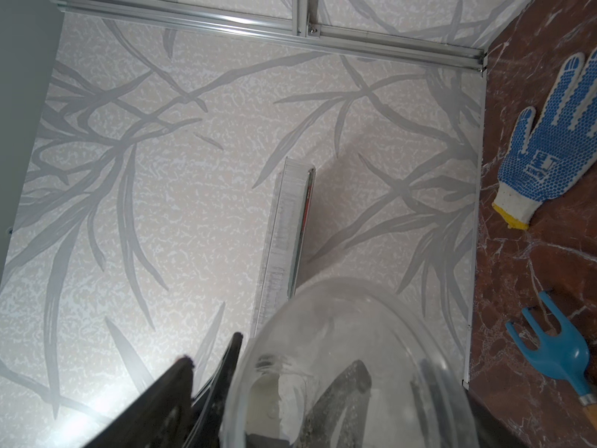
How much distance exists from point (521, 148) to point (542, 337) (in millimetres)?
256

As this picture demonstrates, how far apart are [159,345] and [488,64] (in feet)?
2.786

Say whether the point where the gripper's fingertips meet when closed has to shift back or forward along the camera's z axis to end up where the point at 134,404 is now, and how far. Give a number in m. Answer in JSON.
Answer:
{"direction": "back", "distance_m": 0.025}

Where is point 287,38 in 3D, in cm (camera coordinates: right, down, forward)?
(-2.4, -38.9, 56.9)

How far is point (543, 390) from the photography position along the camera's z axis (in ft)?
1.017

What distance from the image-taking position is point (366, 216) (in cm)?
55.3

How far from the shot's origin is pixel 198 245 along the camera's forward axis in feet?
1.776

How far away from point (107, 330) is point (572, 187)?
80.6cm

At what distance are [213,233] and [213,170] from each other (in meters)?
0.130

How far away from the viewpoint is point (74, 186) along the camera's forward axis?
55.0cm

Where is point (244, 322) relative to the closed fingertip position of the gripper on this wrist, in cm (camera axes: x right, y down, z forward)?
(-11.6, 14.1, 43.4)

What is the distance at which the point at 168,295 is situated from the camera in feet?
1.743

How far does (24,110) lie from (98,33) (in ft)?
0.732

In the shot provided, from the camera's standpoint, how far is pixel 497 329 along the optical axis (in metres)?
0.392

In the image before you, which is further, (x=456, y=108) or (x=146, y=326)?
(x=456, y=108)

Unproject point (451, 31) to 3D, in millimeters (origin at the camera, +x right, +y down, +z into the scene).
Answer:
(320, -374, 522)

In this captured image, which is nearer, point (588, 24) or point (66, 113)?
point (588, 24)

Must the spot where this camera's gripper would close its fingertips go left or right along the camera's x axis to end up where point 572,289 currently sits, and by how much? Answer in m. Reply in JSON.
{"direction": "right", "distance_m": 0.322}

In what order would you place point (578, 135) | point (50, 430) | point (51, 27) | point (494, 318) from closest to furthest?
point (578, 135), point (494, 318), point (50, 430), point (51, 27)

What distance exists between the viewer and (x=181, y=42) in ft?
1.910

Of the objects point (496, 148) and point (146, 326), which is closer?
point (496, 148)

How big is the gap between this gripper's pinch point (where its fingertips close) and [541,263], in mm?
404

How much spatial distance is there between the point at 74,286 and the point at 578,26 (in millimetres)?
934

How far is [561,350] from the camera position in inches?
10.91

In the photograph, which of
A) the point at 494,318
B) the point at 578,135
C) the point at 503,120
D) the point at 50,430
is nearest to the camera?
the point at 578,135

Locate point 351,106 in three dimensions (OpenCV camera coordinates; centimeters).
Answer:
(12.2, -25.0, 57.4)

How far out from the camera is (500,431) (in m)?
0.060
